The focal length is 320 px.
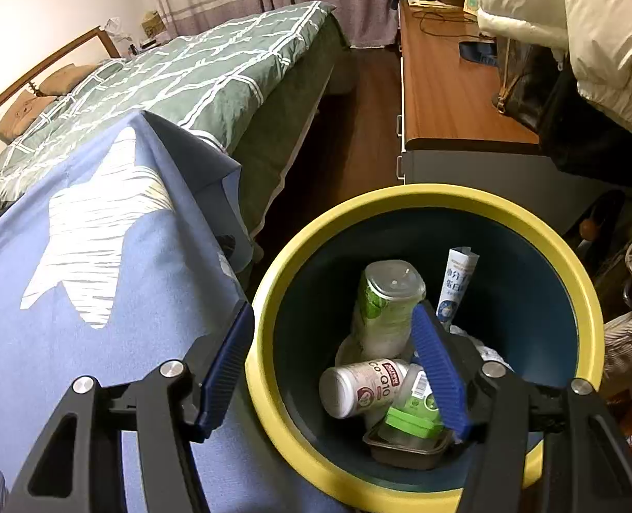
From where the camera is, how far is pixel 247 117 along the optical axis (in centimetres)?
78.0

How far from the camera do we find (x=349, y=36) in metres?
2.23

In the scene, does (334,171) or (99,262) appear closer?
(99,262)

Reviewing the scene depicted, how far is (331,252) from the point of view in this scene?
0.25 meters

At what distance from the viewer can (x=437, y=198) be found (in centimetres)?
23.6

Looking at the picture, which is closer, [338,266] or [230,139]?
[338,266]

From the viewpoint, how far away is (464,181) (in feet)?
1.67

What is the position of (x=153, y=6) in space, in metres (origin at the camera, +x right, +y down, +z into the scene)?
(-1.731, -2.492, 2.175)

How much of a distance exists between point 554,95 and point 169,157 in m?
0.45

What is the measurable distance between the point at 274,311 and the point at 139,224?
119mm

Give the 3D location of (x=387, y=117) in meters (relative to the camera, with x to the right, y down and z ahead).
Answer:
(0.396, -0.770, 1.613)

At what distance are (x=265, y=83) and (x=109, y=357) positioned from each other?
926 mm

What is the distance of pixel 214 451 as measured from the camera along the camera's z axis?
4.47 inches

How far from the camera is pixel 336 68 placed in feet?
6.10

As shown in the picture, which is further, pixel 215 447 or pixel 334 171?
pixel 334 171

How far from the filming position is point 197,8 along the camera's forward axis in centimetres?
218.0

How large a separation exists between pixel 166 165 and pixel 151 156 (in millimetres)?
21
